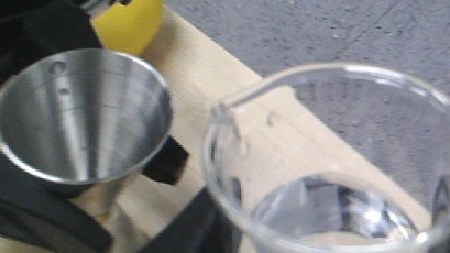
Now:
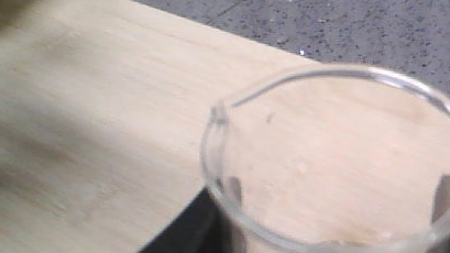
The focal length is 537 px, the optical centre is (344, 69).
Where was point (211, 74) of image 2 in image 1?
hidden
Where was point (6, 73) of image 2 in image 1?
hidden
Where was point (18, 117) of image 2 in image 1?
[182, 198]
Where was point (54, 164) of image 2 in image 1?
out of view
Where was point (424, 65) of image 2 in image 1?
out of view
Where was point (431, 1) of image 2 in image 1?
out of view
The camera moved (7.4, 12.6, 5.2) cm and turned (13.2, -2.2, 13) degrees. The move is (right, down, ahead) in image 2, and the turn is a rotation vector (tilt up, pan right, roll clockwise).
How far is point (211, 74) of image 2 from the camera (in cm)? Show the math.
Same point in image 1: hidden, so can't triangulate
Estimated depth ≈ 23.2 cm
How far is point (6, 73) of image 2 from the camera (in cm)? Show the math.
Same point in image 1: hidden, so can't triangulate
Estimated depth ≈ 22.9 cm
